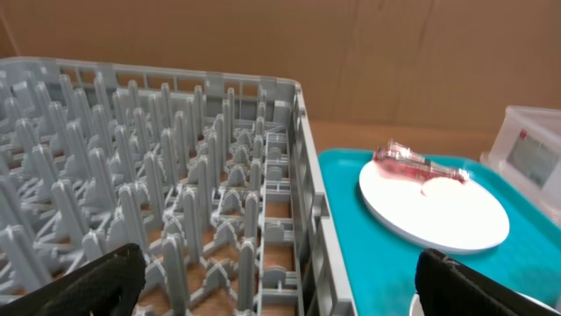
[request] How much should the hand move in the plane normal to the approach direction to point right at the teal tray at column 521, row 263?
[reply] right 273 mm, then down 176 mm
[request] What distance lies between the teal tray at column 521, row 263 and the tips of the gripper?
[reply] 365 mm
